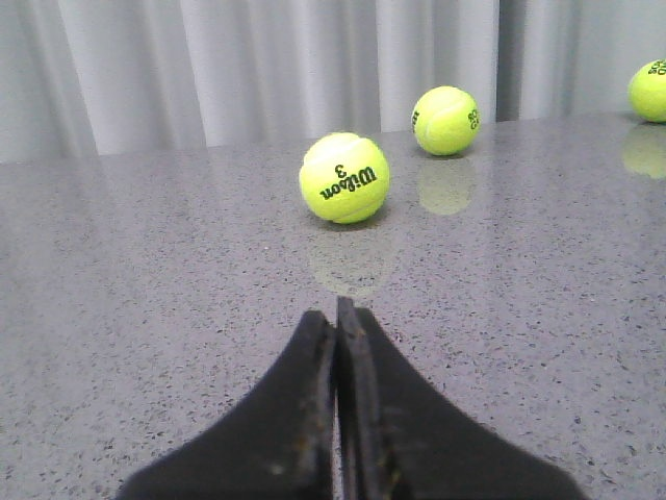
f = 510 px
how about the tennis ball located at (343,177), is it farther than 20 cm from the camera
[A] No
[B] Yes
B
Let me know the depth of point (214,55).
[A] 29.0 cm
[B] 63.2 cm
B
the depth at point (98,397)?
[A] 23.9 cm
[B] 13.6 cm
A
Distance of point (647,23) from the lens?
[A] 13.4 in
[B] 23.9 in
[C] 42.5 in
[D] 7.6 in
B
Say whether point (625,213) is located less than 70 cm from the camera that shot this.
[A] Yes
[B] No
A
